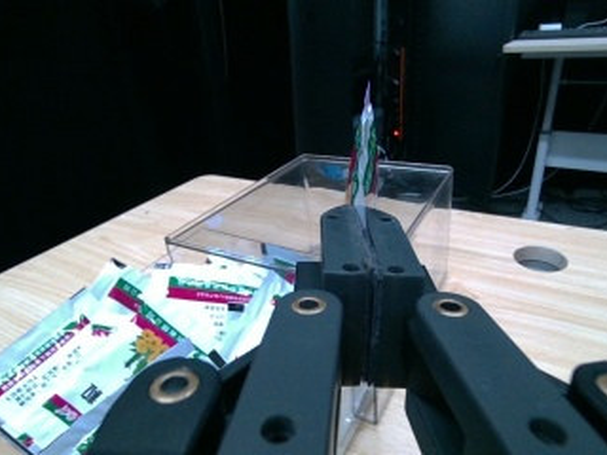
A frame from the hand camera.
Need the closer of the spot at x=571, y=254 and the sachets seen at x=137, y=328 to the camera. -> sachets seen at x=137, y=328
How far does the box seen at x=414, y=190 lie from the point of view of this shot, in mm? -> 366
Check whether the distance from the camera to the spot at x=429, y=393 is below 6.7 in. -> yes
